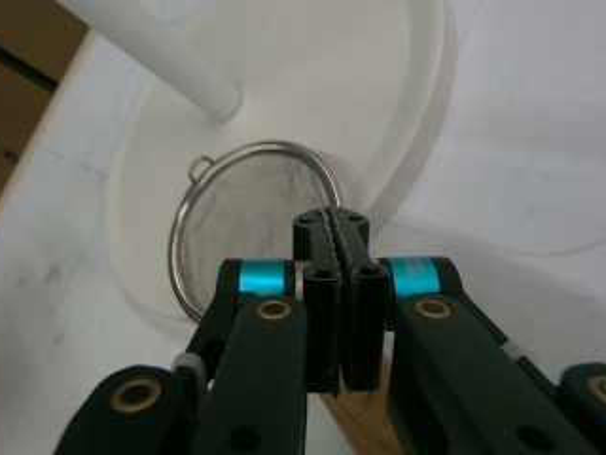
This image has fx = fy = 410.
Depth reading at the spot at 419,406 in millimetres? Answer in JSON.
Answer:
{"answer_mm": 66}
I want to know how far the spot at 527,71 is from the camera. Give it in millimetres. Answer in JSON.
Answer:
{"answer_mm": 132}
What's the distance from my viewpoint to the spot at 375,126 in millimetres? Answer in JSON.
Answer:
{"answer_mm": 144}
